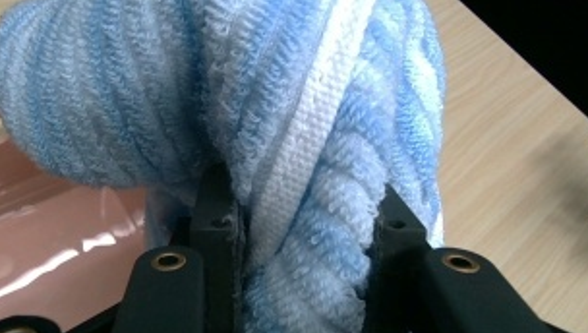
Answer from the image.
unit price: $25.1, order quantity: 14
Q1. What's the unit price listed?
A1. The unit price is $25.1.

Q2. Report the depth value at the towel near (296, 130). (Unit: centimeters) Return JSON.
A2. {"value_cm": 8}

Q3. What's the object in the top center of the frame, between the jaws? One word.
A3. Towel

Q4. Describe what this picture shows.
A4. A black two-finger gripper is holding a bunched light blue and white towel above a light wood-grain surface, with something glossy and pink at the left.

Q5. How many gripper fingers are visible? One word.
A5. Two

